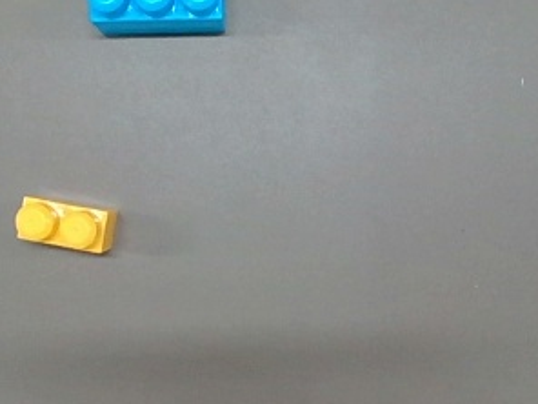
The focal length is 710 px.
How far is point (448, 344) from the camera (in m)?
0.548
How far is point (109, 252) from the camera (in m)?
0.546
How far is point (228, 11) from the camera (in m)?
0.531
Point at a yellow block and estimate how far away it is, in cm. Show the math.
Location: (77, 226)
Edge pixels: (17, 217), (112, 233)
Span in pixels = sqrt((112 - 17)^2 + (233 - 217)^2) = 96 px
Real span: about 6.7 cm
Depth = focal length * real span / span in pixels = 710 * 6.7 / 96 = 49.6 cm
